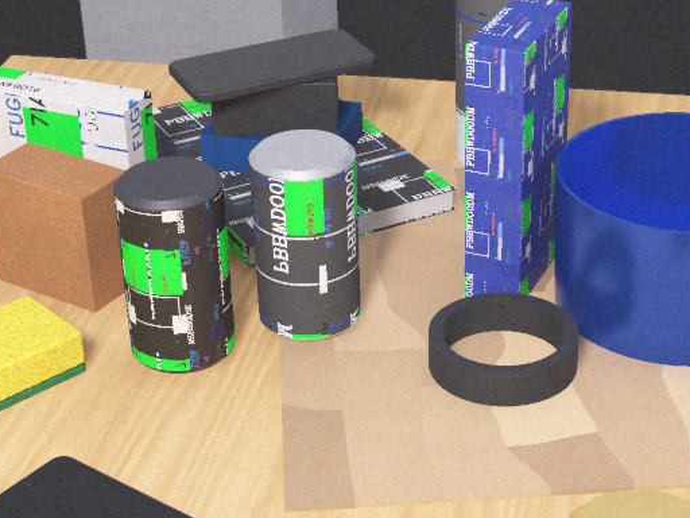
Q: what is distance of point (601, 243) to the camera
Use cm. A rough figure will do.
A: Approx. 100 centimeters
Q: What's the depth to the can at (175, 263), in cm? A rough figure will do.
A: Approx. 99 centimeters
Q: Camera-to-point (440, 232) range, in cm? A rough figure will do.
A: Approx. 118 centimeters
